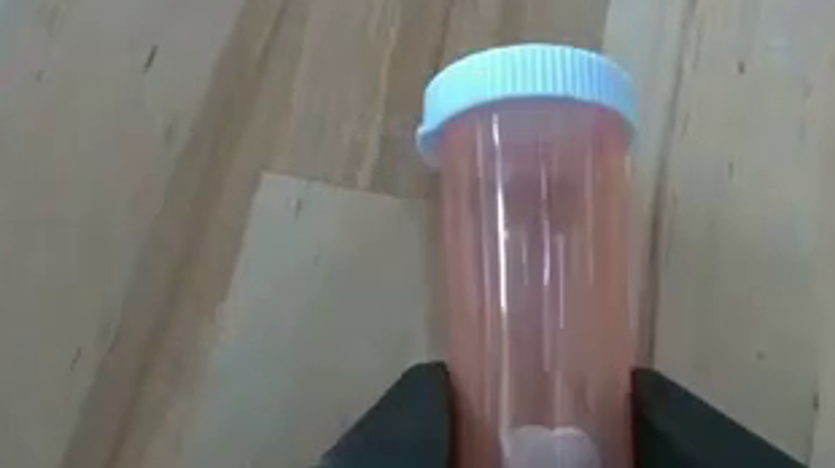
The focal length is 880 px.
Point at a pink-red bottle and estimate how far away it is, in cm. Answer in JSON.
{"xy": [531, 254], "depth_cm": 9.2}
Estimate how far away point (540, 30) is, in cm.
12.0
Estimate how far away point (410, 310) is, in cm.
10.7
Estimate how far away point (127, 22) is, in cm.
11.7
